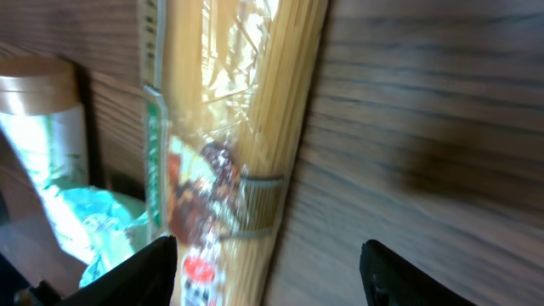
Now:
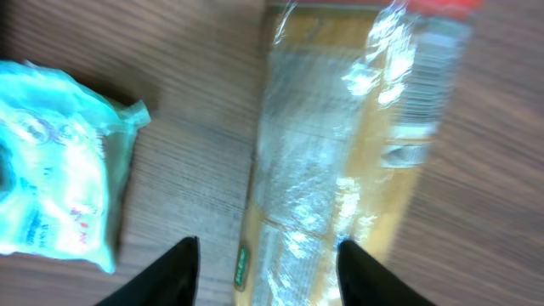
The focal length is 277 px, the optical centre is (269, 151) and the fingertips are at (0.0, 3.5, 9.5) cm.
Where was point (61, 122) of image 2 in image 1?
[106, 219]
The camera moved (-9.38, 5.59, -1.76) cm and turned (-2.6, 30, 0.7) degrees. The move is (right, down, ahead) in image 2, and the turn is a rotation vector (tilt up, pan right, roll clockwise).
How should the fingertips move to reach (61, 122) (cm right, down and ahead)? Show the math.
Match in image 1: (106, 219)
Lens distortion: small
Without the rotation = (106, 219) rotated by (2.6, -30, -0.7) degrees = (-211, 255)
Shift in x = -211 - 61 = -272 px
Pixels from centre = -211 - 269 = -480 px
Depth = (focal length * move right - pixels from centre * move ahead) / shift = (277 * (-9.38) - (-480) * (-1.76)) / (-272) = (-2598.26 - 844.8) / (-272) = -3443.06 / (-272) = 12.7 cm
Right of the camera = (x - centre x) * depth / focal length = (61 - 269) * 12.7 / 277 = -9.5 cm
Down from the camera = (y - centre y) * depth / focal length = (122 - 151) * 12.7 / 277 = -1.3 cm
Offset = (right, down, depth) - fingertips = (-9.5, -1.3, 12.7) - (0.0, 3.5, 9.5) = (-9.5, -4.8, 3.2) cm
Between the fingers? no
